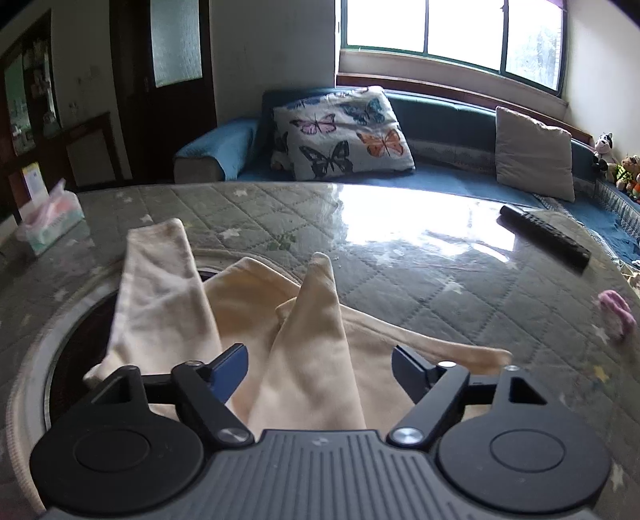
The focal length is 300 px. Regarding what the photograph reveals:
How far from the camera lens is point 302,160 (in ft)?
4.086

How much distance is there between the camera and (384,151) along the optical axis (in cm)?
127.5

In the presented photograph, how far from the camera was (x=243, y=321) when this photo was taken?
0.232 m

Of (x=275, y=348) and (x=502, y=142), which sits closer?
(x=275, y=348)

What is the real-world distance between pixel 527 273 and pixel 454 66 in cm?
229.5

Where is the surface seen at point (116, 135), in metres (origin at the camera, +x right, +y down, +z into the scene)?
(-1.587, -1.109, 1.715)

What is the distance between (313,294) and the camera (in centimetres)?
21.6

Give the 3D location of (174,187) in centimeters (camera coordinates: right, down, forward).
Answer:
(-25.4, -15.6, 45.5)

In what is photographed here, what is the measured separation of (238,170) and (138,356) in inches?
46.92

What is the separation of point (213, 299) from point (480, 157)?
176.2cm

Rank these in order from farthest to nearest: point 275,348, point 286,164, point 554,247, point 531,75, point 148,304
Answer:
1. point 531,75
2. point 286,164
3. point 554,247
4. point 148,304
5. point 275,348

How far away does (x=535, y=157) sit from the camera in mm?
1280

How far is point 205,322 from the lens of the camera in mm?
209

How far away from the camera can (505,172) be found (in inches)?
54.22

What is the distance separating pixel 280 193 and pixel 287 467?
0.407m

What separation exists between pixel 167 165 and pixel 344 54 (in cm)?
161.5

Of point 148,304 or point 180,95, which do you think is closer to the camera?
point 148,304

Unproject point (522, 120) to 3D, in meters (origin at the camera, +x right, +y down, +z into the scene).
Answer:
(1.138, -0.889, 1.225)

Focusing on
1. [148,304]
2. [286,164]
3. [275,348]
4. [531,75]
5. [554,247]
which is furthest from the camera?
[531,75]

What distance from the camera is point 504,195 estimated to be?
1.261 meters

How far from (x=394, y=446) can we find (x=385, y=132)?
1467 mm

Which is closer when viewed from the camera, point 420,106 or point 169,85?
point 420,106

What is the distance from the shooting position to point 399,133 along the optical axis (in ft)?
4.336
